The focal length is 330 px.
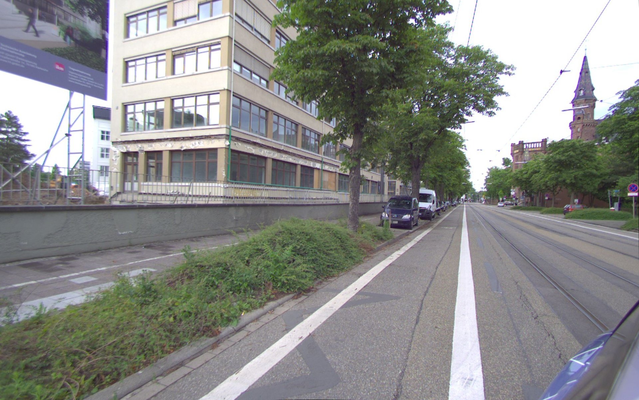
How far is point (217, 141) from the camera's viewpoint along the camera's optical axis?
2474cm

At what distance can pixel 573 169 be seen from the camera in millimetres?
43953

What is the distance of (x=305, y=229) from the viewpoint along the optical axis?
6937 mm

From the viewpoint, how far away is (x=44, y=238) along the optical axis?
632cm

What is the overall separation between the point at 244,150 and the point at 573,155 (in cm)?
4447

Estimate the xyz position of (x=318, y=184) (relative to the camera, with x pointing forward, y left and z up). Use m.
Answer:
(40.50, -0.41, 1.37)

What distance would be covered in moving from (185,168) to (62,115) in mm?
21835

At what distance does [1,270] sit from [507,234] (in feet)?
54.8

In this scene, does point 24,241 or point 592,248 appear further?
point 592,248

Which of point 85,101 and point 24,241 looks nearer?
point 24,241

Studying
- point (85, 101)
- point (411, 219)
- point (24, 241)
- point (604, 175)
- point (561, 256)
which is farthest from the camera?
point (604, 175)

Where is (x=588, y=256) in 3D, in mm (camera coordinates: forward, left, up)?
(9334, -7719, -1623)

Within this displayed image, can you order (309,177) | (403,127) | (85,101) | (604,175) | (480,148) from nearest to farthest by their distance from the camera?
(85,101) < (403,127) < (480,148) < (309,177) < (604,175)

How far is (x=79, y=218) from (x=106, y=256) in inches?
37.9

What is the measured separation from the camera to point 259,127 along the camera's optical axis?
34028mm

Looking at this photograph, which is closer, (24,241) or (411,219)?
(24,241)

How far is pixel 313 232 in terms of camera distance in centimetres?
682

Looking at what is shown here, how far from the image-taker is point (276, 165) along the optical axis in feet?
120

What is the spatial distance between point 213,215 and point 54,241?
448cm

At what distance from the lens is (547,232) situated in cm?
1642

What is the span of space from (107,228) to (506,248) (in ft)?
36.1

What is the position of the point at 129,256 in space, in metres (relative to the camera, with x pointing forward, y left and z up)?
(6.84, 3.85, -1.19)

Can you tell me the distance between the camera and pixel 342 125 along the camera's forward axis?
36.4ft
